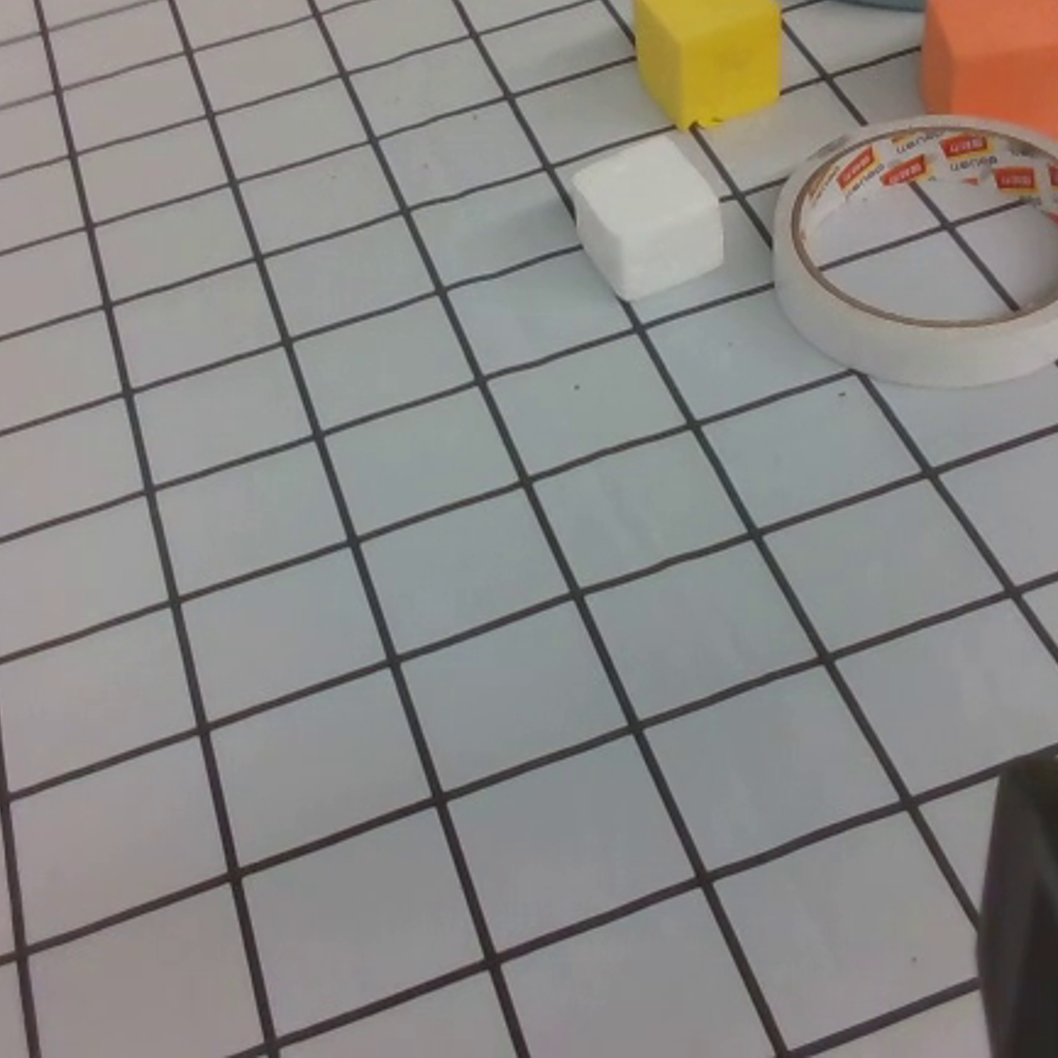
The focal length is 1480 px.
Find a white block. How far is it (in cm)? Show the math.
Location: (648, 216)
Edge pixels: (621, 153), (675, 284)
Size in the image = sqrt((675 - 621)**2 + (284 - 153)**2) = 142 px
True size ~ 4.1 cm
Distance from the camera = focal length * true size / size in the image = 1480 * 4.1 / 142 = 42.7 cm
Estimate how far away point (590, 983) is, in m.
0.31
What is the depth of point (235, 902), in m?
0.33
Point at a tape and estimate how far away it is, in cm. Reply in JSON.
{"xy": [910, 350], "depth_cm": 39.0}
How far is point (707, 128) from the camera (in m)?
0.48
